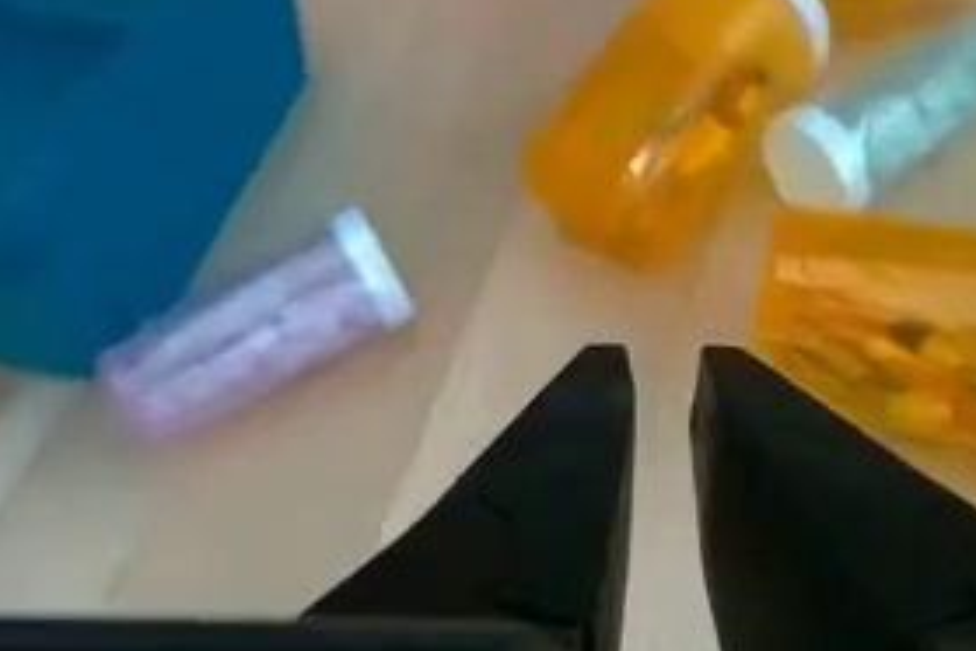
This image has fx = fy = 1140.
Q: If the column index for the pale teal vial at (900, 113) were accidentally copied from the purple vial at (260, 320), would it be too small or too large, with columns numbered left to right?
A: Too small.
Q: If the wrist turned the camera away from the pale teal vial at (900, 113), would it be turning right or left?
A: Left.
